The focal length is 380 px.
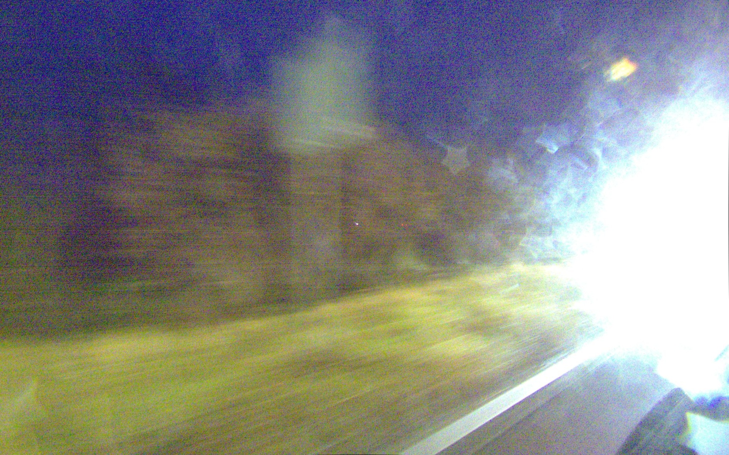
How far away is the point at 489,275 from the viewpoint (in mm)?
7755

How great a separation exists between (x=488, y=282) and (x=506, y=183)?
287 inches

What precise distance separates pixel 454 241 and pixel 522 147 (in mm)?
4124

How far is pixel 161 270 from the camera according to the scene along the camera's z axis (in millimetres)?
5188

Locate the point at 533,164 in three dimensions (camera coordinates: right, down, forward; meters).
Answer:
(6.38, -2.08, 13.86)

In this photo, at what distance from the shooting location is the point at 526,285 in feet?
24.3

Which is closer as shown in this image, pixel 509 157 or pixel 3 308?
pixel 3 308

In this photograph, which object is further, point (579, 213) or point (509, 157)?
point (579, 213)

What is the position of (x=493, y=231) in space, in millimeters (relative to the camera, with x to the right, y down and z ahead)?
(5028, 315, 14171)

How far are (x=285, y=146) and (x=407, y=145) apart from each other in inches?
243

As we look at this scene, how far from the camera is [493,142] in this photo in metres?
12.0

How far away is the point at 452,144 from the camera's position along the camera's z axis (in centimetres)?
1357

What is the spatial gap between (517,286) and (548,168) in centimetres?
761

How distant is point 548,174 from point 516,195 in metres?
1.81

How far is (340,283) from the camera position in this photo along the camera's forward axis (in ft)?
31.4

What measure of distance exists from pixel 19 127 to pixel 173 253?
10.8ft

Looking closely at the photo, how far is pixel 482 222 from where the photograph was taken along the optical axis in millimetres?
13224

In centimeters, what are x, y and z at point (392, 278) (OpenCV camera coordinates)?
(89, 148, 1037)

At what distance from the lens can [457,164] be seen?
13270mm

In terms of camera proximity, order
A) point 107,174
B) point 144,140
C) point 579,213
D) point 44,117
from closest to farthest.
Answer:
1. point 44,117
2. point 144,140
3. point 107,174
4. point 579,213

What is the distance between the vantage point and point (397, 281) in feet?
30.8

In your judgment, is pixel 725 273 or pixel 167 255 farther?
pixel 725 273

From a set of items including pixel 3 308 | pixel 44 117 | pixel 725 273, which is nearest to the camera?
pixel 3 308
